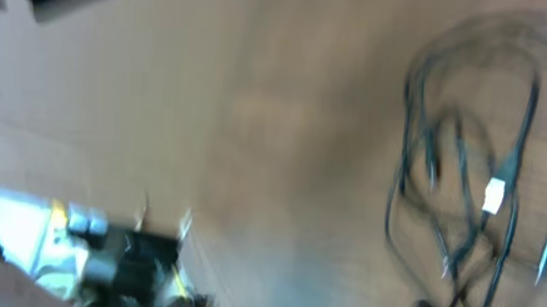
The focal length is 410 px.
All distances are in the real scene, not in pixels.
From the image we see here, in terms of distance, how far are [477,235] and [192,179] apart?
2.584ft

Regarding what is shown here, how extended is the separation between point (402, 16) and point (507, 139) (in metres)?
0.240

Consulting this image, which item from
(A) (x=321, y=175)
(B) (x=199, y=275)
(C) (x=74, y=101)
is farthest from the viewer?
(C) (x=74, y=101)

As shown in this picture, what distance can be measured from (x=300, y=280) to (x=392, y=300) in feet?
0.551

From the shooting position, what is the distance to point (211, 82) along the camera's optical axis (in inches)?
39.56

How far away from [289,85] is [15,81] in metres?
0.566

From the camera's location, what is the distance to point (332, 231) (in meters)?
0.496

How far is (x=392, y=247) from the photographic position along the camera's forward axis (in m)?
0.401

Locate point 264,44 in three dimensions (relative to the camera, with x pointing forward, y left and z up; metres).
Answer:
(0.907, 0.018, 0.240)

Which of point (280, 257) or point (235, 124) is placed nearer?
point (280, 257)

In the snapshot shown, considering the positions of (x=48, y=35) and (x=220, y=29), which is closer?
(x=48, y=35)

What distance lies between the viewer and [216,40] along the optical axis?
3.269 ft

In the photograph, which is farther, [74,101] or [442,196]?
[74,101]

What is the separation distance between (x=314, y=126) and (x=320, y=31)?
182 mm

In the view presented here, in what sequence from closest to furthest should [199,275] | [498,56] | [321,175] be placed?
[498,56]
[321,175]
[199,275]

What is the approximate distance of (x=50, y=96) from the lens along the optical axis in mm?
897

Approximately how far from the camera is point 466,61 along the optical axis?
0.387 meters

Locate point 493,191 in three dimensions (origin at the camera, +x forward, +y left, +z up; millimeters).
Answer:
(320, -184, -31)

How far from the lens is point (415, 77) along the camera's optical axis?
0.444m

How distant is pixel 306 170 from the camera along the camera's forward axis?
59.3 cm

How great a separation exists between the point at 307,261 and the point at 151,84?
62.0 cm

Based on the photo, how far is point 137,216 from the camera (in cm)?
98.7

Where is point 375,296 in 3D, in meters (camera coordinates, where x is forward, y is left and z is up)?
(0.402, -0.105, -0.147)
